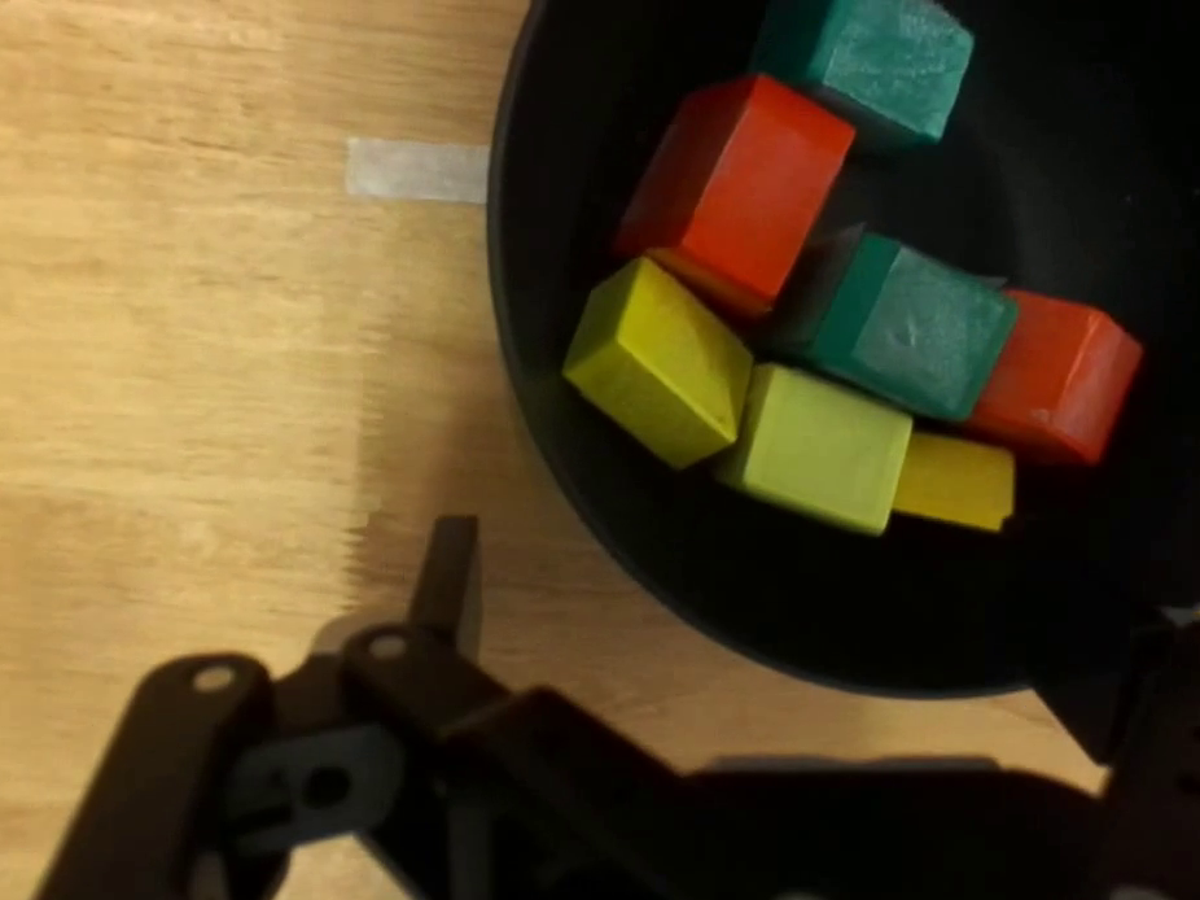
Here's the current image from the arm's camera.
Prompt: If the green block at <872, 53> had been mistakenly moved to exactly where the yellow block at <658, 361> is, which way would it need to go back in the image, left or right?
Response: Right

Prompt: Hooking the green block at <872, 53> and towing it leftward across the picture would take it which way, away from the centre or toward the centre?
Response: Toward the centre

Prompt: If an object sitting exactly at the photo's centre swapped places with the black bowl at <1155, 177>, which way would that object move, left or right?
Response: Right

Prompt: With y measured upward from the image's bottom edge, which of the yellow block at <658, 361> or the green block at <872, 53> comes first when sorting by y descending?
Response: The green block

